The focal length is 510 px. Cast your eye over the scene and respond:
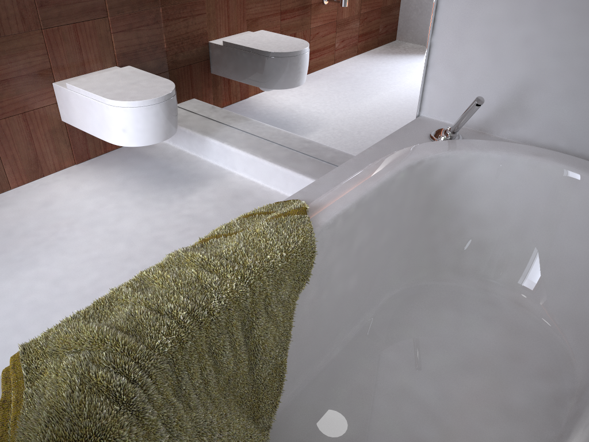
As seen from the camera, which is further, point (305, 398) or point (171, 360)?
point (305, 398)

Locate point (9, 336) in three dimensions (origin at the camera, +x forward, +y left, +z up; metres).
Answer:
(1.56, 0.87, -0.35)

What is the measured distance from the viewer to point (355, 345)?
1.45 m

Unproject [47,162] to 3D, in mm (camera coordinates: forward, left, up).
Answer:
(2362, 1144, 273)

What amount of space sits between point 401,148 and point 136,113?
42.0 inches

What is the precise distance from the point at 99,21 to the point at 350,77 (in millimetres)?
1195

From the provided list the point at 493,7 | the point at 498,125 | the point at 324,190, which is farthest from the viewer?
the point at 498,125

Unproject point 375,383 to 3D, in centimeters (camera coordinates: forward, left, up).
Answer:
(135, -21, -43)

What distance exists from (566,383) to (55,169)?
2.23 m

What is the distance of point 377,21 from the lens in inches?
71.7

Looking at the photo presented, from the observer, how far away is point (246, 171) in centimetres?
239

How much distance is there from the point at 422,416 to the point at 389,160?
2.32 feet

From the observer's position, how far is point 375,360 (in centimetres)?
141

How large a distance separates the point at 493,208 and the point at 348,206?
599 millimetres

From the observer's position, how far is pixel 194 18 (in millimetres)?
2408

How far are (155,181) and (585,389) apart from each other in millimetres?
1854

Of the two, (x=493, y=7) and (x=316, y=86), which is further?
(x=316, y=86)

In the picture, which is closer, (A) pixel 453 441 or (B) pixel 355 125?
(A) pixel 453 441

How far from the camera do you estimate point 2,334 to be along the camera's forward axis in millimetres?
1563

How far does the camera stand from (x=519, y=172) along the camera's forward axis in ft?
5.17

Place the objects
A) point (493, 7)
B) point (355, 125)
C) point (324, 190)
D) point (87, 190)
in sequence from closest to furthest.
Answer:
1. point (324, 190)
2. point (493, 7)
3. point (355, 125)
4. point (87, 190)

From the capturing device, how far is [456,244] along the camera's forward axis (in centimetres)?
168

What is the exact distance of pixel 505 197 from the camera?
161cm
